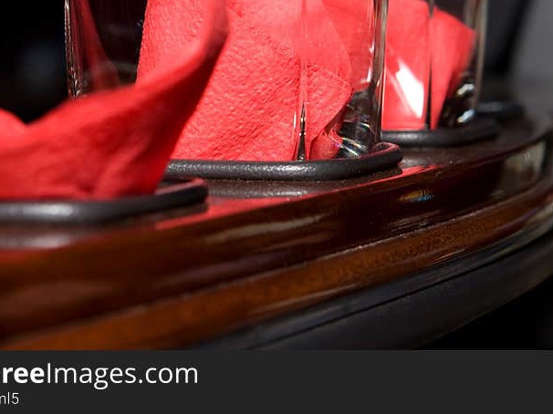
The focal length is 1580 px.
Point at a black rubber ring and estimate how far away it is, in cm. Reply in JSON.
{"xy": [290, 169], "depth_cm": 46.1}
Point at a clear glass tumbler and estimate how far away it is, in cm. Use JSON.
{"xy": [269, 15], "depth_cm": 46.9}
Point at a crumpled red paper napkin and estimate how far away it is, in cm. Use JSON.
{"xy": [255, 18], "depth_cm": 46.9}
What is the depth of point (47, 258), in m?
0.360
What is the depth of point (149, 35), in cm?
47.0
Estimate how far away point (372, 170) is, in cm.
47.9
